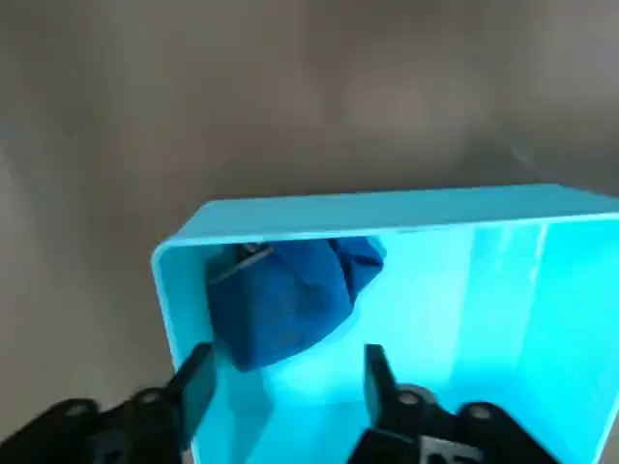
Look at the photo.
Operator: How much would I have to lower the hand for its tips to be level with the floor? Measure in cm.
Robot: 16.2
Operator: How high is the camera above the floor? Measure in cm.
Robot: 28.8
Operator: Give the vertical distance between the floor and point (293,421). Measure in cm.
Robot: 2.0
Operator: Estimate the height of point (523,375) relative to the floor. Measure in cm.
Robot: 2.5
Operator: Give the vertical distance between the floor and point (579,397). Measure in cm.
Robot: 8.5
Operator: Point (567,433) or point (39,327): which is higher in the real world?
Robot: point (567,433)
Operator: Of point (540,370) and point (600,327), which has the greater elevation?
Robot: point (600,327)
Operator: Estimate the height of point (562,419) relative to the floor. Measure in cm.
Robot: 7.7
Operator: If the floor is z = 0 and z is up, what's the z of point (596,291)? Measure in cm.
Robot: 7.2
